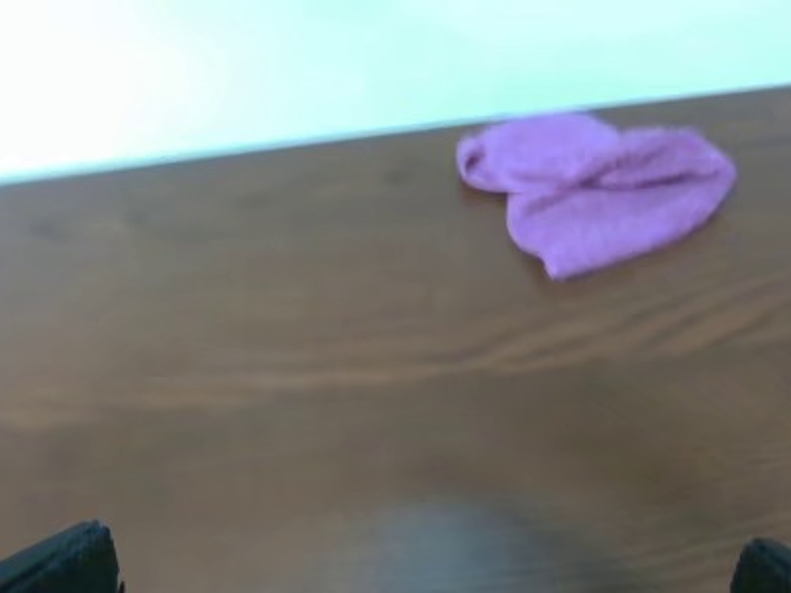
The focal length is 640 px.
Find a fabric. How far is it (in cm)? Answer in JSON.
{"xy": [613, 189], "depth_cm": 52.1}
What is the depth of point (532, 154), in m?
0.54
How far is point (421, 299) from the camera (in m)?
0.46
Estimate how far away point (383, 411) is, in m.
0.39
